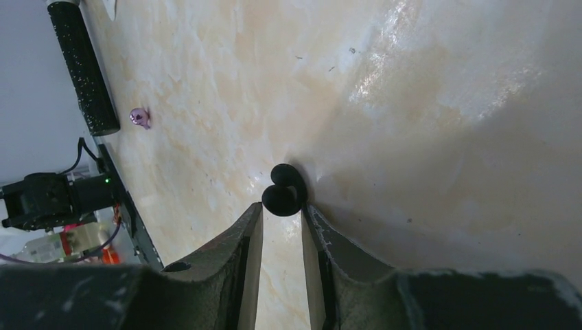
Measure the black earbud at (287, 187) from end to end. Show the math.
Actual span ≈ 2.4 cm
Edges: (277, 215), (295, 169)
Span in pixels = sqrt((295 - 277)^2 + (215 - 169)^2) = 49 px
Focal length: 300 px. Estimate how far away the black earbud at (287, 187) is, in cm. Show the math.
Distance from the camera = focal length * actual span / span in pixels = 300 * 2.4 / 49 = 14.7 cm
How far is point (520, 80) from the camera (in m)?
0.075
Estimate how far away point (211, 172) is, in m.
0.232
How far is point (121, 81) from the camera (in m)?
0.378
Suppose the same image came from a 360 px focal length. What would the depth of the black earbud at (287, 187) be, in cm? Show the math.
Distance from the camera = focal length * actual span / span in pixels = 360 * 2.4 / 49 = 17.6 cm
